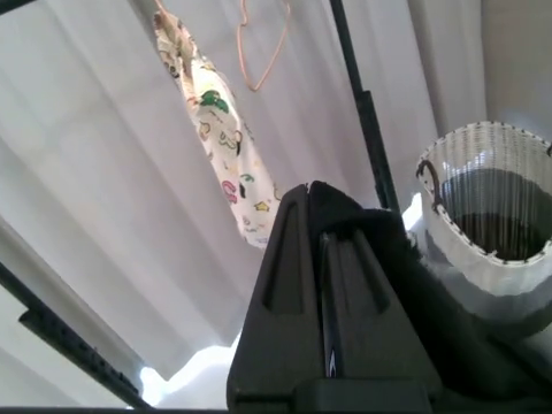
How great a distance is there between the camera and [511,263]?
0.679 meters

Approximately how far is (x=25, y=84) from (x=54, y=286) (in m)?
0.493

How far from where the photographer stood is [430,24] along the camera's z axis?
46.39 inches

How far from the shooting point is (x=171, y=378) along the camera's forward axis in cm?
118.5

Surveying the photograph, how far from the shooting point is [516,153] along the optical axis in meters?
0.968

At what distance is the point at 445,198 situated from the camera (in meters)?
1.094

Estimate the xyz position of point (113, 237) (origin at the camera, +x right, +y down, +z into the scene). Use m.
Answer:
(-0.409, 0.077, 0.941)

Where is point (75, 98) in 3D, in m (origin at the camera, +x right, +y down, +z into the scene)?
(-0.433, -0.235, 0.806)

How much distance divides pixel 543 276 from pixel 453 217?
43.6 centimetres

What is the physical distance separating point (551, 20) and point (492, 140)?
21.93 inches

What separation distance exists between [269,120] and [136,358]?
816mm

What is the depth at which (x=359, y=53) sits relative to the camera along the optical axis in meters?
1.076

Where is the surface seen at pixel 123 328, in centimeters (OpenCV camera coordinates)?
(-43.4, 34.6, 106.3)

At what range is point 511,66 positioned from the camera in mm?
1370

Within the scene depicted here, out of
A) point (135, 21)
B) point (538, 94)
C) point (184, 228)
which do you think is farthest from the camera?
point (538, 94)

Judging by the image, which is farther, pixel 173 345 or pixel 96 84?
pixel 173 345

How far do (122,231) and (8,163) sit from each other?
283 mm

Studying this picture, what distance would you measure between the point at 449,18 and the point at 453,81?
204 mm

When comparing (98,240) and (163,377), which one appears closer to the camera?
(98,240)

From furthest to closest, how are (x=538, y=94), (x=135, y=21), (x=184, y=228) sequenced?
(x=538, y=94) > (x=184, y=228) > (x=135, y=21)

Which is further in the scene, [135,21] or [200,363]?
[200,363]

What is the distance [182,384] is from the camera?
1.191 meters

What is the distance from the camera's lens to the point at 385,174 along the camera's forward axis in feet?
2.750
